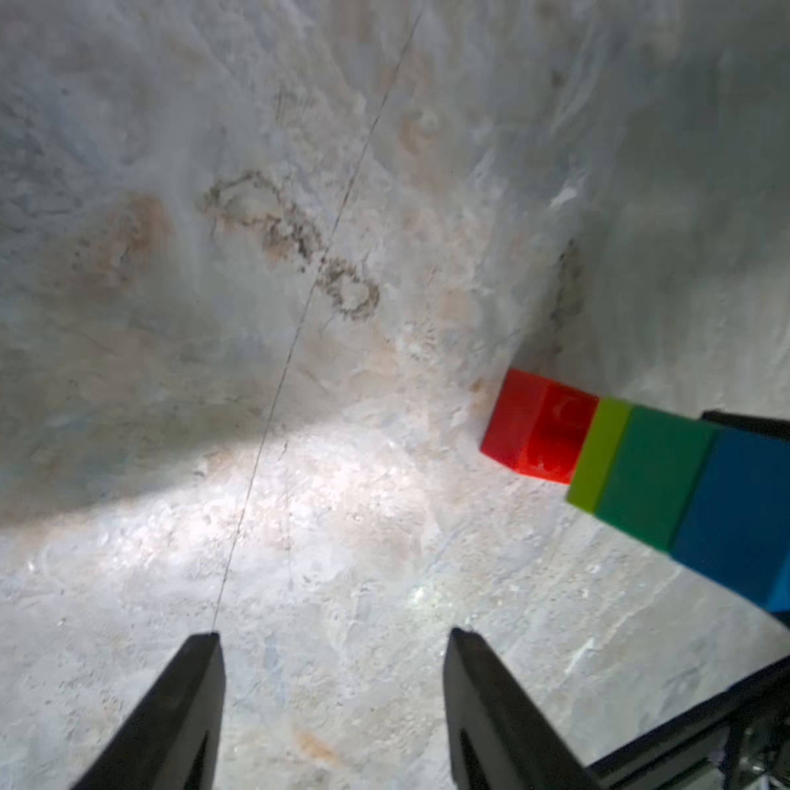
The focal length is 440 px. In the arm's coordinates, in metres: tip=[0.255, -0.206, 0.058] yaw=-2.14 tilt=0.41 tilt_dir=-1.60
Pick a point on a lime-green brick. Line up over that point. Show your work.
Lime-green brick: pixel (600, 455)
Going straight down, the gripper lands at: (274, 526)
Error right in the image ≈ 0.089 m
Error up in the image ≈ 0.025 m
Image right, in the arm's axes = (cos(yaw), sin(yaw)) = (cos(-2.14), sin(-2.14)) = (-0.539, -0.842)
Image up, in the arm's axes = (-sin(yaw), cos(yaw)) = (0.842, -0.539)
Move = error right × image right + error up × image up = 0.089 × (-0.539, -0.842) + 0.025 × (0.842, -0.539) = (-0.027, -0.088) m
Goal = tip + move = (0.255, -0.206) + (-0.027, -0.088) = (0.228, -0.294) m
Distance to move = √((-0.027)² + (-0.088)²) = 0.092 m
Already lined up (within 0.02 m)? 0.092 ≥ 0.02, so no
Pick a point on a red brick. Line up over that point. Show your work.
Red brick: pixel (531, 426)
Going straight down, the gripper lands at: (274, 526)
Error right in the image ≈ 0.087 m
Error up in the image ≈ 0.026 m
Image right, in the arm's axes = (cos(yaw), sin(yaw)) = (cos(-2.14), sin(-2.14)) = (-0.539, -0.842)
Image up, in the arm's axes = (-sin(yaw), cos(yaw)) = (0.842, -0.539)
Move = error right × image right + error up × image up = 0.087 × (-0.539, -0.842) + 0.026 × (0.842, -0.539) = (-0.025, -0.087) m
Goal = tip + move = (0.255, -0.206) + (-0.025, -0.087) = (0.230, -0.293) m
Distance to move = √((-0.025)² + (-0.087)²) = 0.091 m
Already lined up (within 0.02 m)? 0.091 ≥ 0.02, so no
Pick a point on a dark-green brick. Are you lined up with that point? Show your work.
Dark-green brick: pixel (656, 478)
Going straight down, the gripper lands at: (274, 526)
Error right in the image ≈ 0.090 m
Error up in the image ≈ 0.024 m
Image right, in the arm's axes = (cos(yaw), sin(yaw)) = (cos(-2.14), sin(-2.14)) = (-0.539, -0.842)
Image up, in the arm's axes = (-sin(yaw), cos(yaw)) = (0.842, -0.539)
Move = error right × image right + error up × image up = 0.090 × (-0.539, -0.842) + 0.024 × (0.842, -0.539) = (-0.028, -0.089) m
Goal = tip + move = (0.255, -0.206) + (-0.028, -0.089) = (0.227, -0.295) m
Distance to move = √((-0.028)² + (-0.089)²) = 0.093 m
Lined up (within 0.02 m)? 0.093 ≥ 0.02, so no
